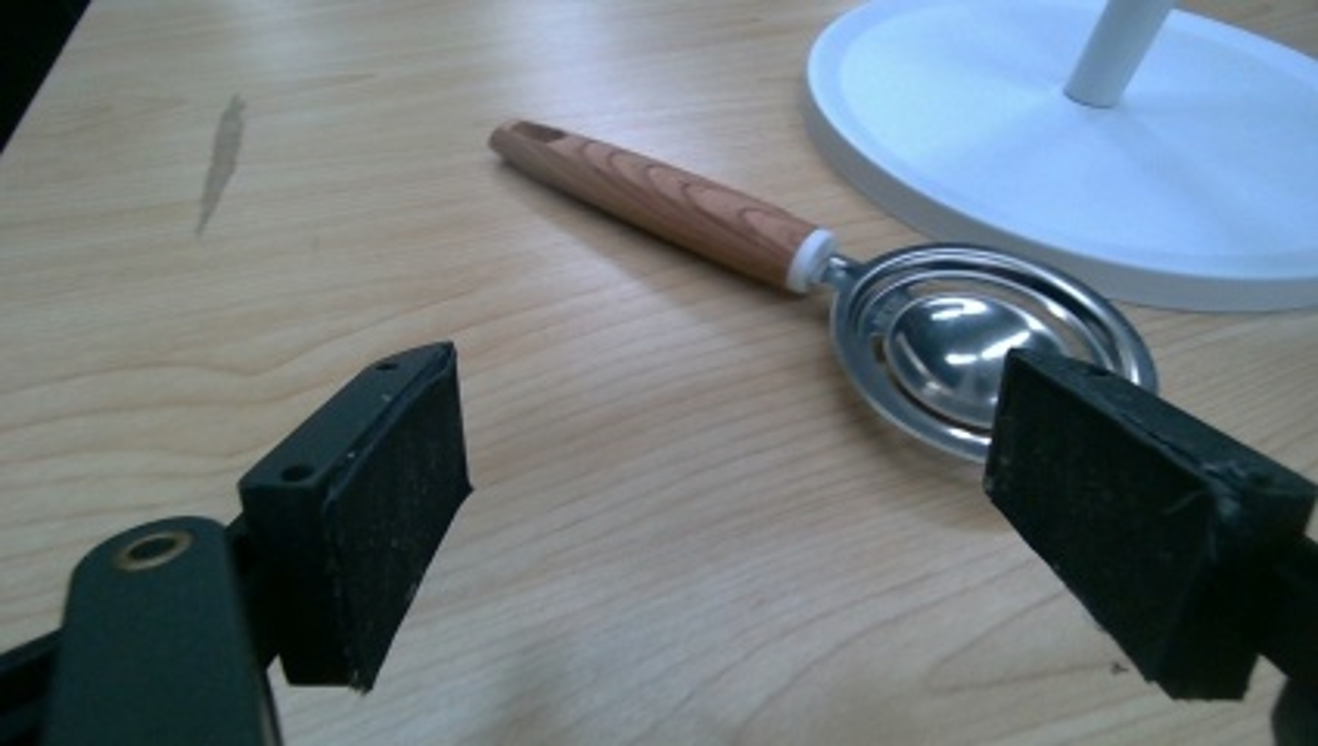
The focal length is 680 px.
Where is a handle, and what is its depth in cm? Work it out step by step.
Location: (697, 212)
Endpoints: (648, 228), (672, 168)
Apparent span = √((672 − 648)² + (228 − 168)²) = 65 px
Physical span ≈ 1.9 cm
Distance from the camera = focal length × physical span ÷ apparent span = 680 × 1.9 ÷ 65 = 19.9 cm
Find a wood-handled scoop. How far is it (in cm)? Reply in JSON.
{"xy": [940, 303], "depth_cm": 17.0}
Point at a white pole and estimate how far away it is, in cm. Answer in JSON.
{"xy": [1092, 79], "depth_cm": 23.8}
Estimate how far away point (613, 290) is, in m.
0.19
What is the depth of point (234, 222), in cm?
21.0
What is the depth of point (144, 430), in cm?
15.7
